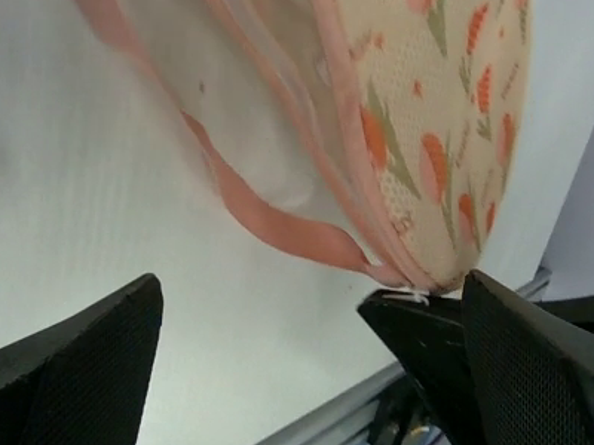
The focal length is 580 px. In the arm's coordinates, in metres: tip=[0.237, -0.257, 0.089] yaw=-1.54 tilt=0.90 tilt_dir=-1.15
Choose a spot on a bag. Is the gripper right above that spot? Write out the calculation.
Bag: pixel (325, 5)
Spot straight below the gripper: (123, 182)
Error right in the image ≈ 0.046 m
Error up in the image ≈ 0.056 m
Image right, in the arm's axes = (cos(yaw), sin(yaw)) = (cos(-1.54), sin(-1.54)) = (0.031, -1.000)
Image up, in the arm's axes = (-sin(yaw), cos(yaw)) = (1.000, 0.031)
Move = error right · image right + error up · image up = 0.046 · (0.031, -1.000) + 0.056 · (1.000, 0.031) = (0.057, -0.044) m
Goal = tip + move = (0.237, -0.257) + (0.057, -0.044) = (0.294, -0.301) m
Length of the move = √(0.057² + (-0.044)²) = 0.072 m
Lined up (within 0.02 m)? 0.072 ≥ 0.02, so no
